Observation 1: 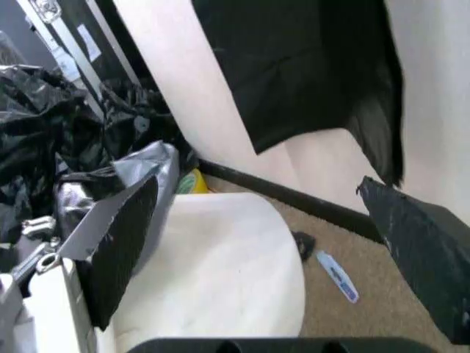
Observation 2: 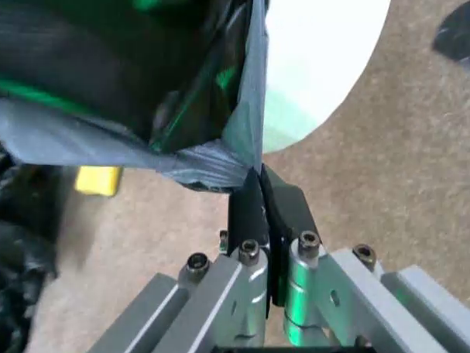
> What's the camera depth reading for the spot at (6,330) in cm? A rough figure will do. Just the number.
53
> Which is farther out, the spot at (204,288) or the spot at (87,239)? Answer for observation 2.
spot at (87,239)
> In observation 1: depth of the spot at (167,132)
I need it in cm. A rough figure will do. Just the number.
89
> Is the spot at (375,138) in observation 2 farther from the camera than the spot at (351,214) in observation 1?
no
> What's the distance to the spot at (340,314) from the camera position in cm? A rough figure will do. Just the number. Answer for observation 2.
7
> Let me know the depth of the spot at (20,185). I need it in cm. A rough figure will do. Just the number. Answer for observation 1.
79
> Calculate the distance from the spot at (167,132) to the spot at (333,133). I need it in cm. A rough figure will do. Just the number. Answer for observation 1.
64
